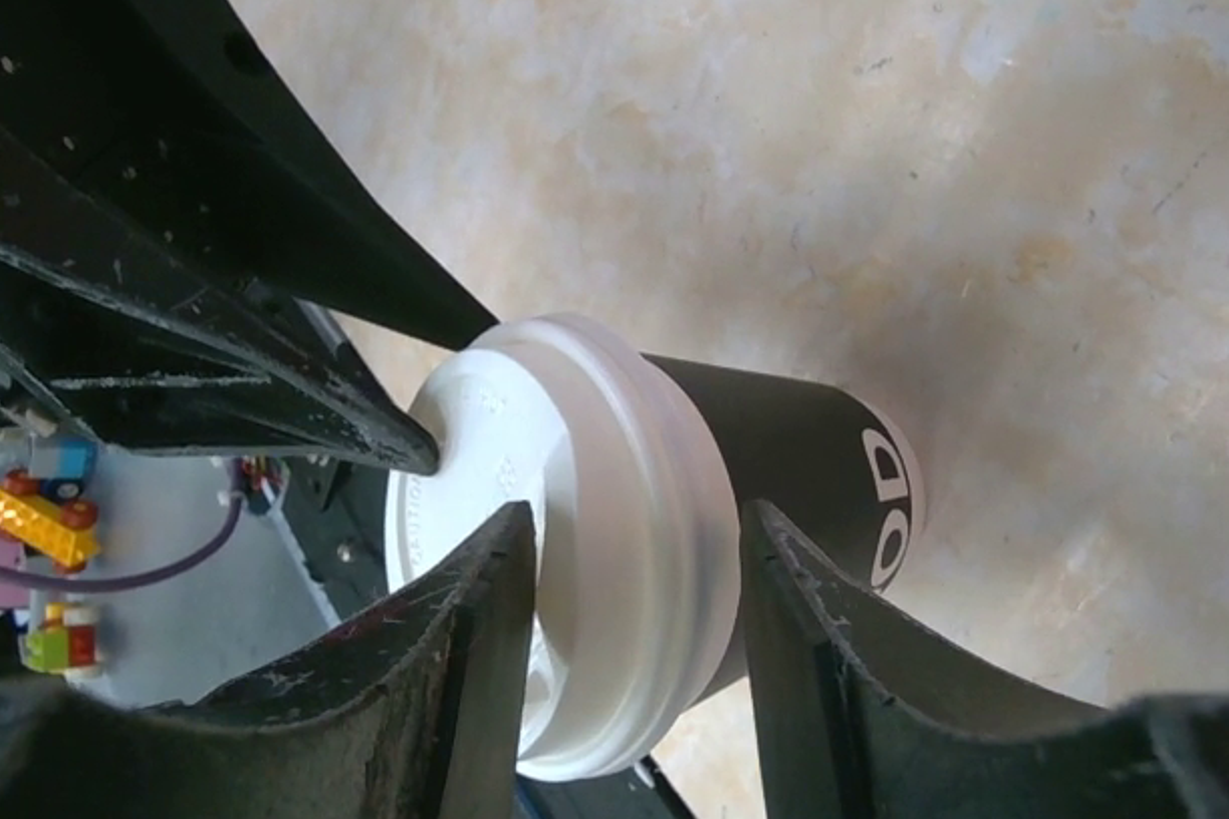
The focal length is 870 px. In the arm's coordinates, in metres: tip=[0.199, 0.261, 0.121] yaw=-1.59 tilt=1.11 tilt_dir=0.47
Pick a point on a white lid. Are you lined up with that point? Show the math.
White lid: at (571, 432)
Where the gripper would land if it went straight down: (642, 518)
Gap right in the image ≈ -0.010 m
Gap up in the image ≈ 0.015 m
Image right, in the arm's axes = (cos(yaw), sin(yaw)) = (cos(-1.59), sin(-1.59)) = (-0.019, -1.000)
Image up, in the arm's axes = (-sin(yaw), cos(yaw)) = (1.000, -0.019)
Move = gap right * image right + gap up * image up = -0.010 * (-0.019, -1.000) + 0.015 * (1.000, -0.019) = (0.015, 0.010) m
Target = tip + move = (0.199, 0.261) + (0.015, 0.010) = (0.214, 0.271) m
Length of the move = sqrt(0.015^2 + 0.010^2) = 0.018 m
Lined up (within 0.02 m)? 0.018 < 0.02, so yes
